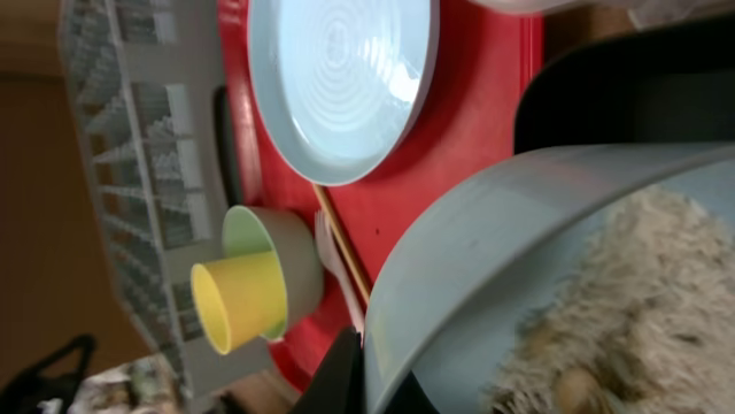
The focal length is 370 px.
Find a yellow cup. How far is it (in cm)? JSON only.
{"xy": [238, 286], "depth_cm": 28.2}
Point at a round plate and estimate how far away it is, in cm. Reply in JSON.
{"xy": [342, 52], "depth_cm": 24.4}
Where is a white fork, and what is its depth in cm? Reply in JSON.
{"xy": [330, 258], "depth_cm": 29.7}
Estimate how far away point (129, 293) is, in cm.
67.9
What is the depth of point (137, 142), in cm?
33.0
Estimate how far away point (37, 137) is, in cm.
76.4
